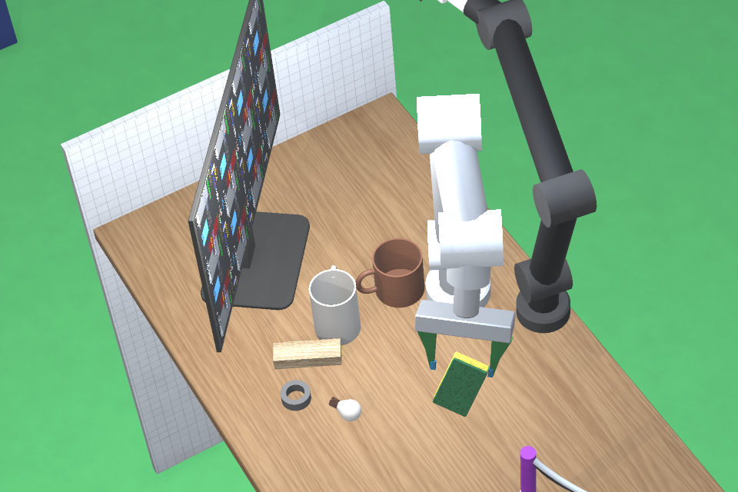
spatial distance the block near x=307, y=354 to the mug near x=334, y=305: 11 centimeters.
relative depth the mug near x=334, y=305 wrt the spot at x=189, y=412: -84 centimeters.
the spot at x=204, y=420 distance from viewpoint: 413 centimeters.
